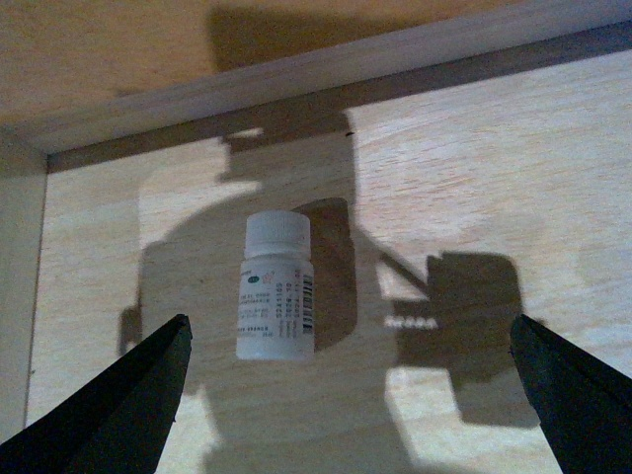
(1) Is the gripper lined up with the medicine bottle seen at column 275, row 325 to within 2 cm? (yes/no)
Solution: no
(2) So how far away from us is the medicine bottle seen at column 275, row 325 in this picture?
Solution: 14.6 cm
